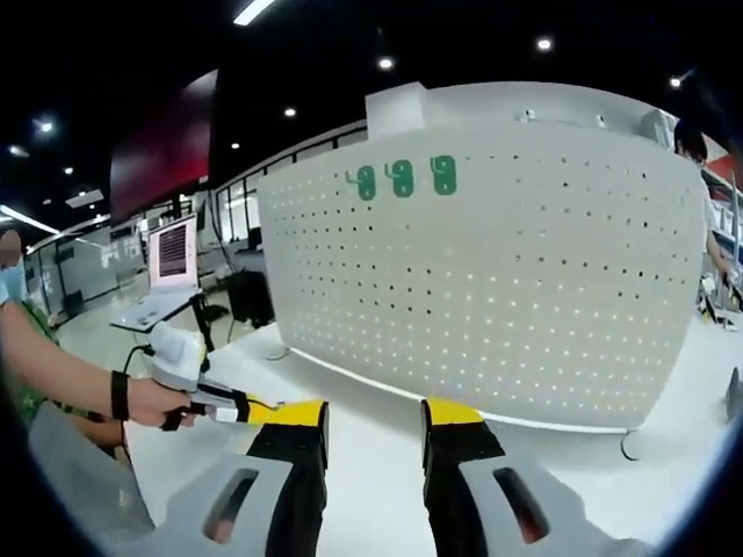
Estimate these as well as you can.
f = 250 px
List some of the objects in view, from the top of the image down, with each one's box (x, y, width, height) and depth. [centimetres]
white pegboard: [258, 123, 444, 305]; 21.2 cm
green hook: [431, 155, 26, 40]; 23.6 cm
green hook: [384, 159, 30, 39]; 26.4 cm
green hook: [346, 166, 30, 35]; 29.1 cm

